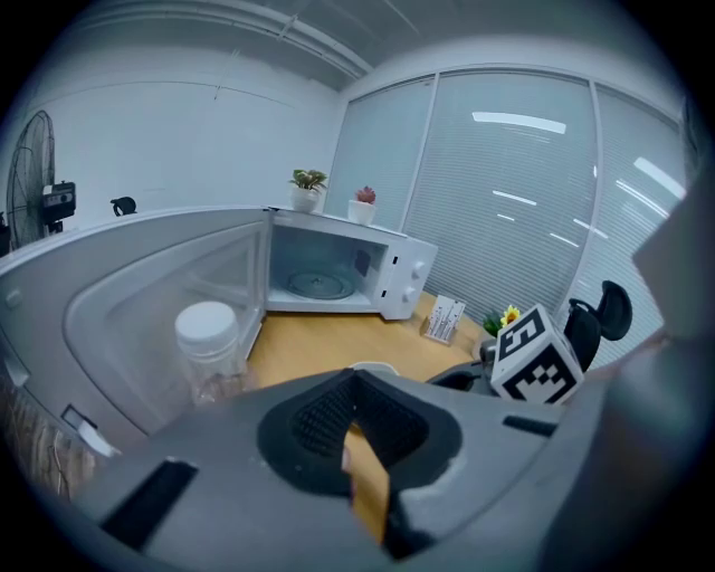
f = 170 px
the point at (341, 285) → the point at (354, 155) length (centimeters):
163
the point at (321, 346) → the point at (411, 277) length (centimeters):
30
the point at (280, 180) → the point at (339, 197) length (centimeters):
67
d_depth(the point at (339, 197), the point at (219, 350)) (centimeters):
164
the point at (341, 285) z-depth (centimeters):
56
